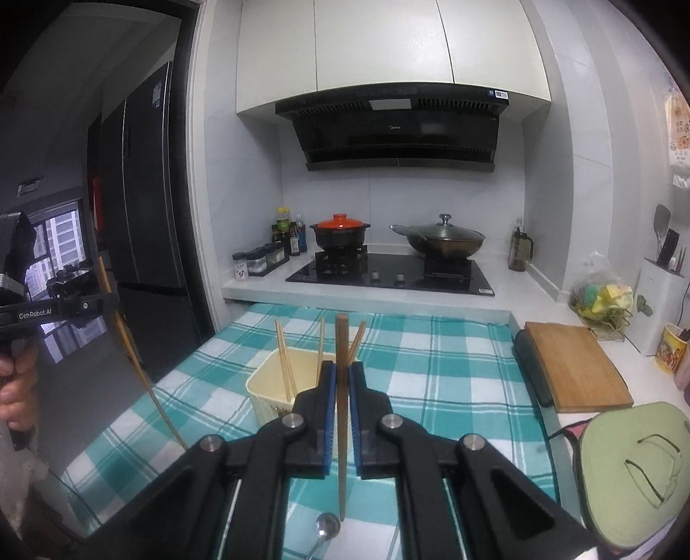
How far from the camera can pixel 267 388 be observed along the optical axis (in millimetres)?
422

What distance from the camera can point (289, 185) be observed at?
1.322 m

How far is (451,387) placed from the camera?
1.630ft

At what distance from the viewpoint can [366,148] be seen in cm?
102.7

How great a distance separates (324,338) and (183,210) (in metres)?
0.683

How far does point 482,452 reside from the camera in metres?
0.058

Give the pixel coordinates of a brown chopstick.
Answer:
(342, 345)

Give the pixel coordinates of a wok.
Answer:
(444, 241)

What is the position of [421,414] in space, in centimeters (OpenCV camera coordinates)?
(15.0, 21.6, 44.0)

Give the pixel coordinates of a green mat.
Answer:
(630, 470)

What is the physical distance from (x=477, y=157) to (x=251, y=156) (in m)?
0.998

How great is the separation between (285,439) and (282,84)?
3.736 feet

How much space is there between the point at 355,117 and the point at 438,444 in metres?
1.148

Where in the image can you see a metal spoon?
(326, 529)

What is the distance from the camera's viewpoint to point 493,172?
38.81 inches

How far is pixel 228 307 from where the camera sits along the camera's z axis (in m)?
1.007

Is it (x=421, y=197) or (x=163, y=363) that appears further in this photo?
(x=163, y=363)

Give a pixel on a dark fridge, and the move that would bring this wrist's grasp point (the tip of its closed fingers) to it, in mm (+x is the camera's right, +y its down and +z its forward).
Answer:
(142, 194), offset (-881, -498, 742)

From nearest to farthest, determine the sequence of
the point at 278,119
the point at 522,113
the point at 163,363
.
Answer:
1. the point at 522,113
2. the point at 278,119
3. the point at 163,363

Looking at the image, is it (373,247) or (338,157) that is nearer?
(338,157)

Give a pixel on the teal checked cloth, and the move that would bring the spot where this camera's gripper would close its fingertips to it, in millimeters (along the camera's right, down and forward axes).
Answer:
[431,371], offset (204, 127, 424)

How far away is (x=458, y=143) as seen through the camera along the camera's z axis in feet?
2.879

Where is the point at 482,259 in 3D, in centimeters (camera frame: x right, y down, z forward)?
(69.4, -18.9, 115.1)
